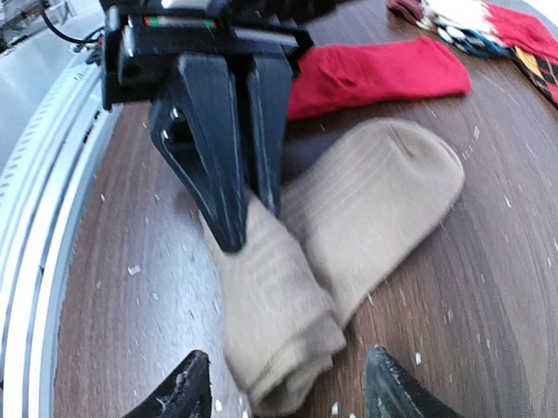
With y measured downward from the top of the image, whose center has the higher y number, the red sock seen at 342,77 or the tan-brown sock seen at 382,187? the tan-brown sock
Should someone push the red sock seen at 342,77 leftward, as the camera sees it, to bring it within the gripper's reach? yes
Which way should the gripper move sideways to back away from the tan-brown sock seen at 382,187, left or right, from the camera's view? left
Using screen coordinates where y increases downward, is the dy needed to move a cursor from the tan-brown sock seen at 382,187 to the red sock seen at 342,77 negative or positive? negative
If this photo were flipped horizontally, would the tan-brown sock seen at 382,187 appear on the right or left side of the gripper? left
